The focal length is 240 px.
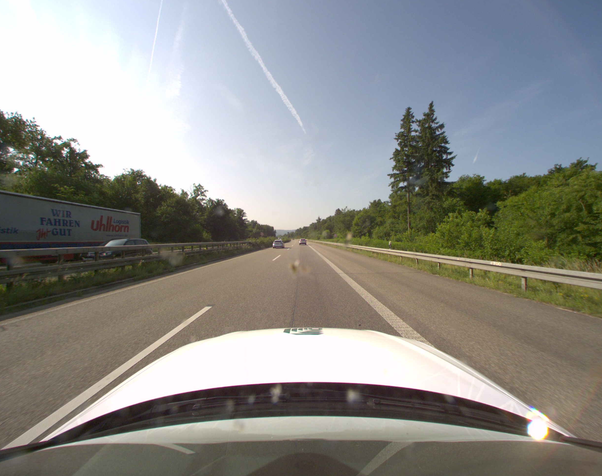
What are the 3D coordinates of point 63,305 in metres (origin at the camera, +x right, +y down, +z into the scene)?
(-5.89, 1.65, 5.87)

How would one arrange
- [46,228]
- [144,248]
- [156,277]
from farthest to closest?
[46,228] → [144,248] → [156,277]

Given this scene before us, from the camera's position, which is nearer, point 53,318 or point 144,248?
point 53,318

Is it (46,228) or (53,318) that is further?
(46,228)

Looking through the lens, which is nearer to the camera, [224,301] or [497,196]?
[224,301]

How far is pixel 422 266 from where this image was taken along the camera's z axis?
11.4 meters

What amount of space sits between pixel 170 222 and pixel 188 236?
11.1 meters

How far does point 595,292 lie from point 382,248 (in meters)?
14.8

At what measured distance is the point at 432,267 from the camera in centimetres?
1088

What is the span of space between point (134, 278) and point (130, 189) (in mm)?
55998

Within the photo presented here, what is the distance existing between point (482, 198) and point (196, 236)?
76195 millimetres

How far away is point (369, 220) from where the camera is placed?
56694 millimetres

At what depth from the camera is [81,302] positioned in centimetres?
611

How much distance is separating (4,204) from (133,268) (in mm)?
7763

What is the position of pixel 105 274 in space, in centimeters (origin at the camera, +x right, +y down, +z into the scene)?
(-712, 130, 863)

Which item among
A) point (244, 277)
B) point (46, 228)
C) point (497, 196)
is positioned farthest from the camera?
point (497, 196)

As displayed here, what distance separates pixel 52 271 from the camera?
7.24m

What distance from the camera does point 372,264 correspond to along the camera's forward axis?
14100mm

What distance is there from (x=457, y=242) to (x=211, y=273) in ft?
50.8

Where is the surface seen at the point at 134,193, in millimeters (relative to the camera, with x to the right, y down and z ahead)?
(-38530, -10165, 54932)

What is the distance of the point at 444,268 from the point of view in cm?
1115

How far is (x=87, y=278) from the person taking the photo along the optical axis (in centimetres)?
794

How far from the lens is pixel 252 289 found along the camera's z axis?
7.35 meters
